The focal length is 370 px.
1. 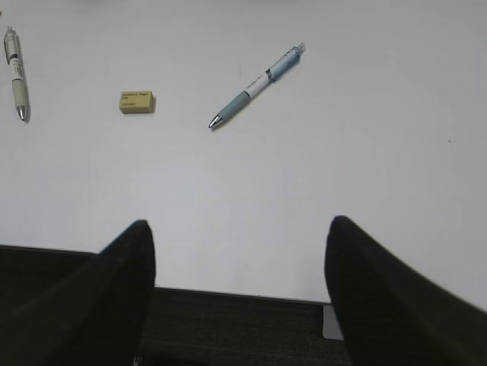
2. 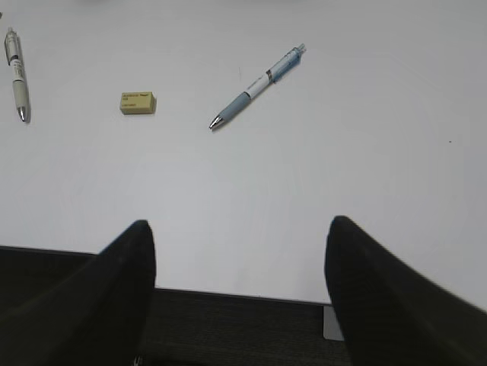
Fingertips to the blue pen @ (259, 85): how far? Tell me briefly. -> I'd put it at 29.2 centimetres.
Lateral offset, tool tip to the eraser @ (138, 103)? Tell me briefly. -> 10.0 centimetres left, roughly.
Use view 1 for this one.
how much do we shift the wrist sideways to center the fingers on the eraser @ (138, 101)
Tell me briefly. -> Probably 10.1 centimetres left.
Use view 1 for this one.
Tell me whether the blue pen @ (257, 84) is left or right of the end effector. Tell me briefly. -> My answer: right.
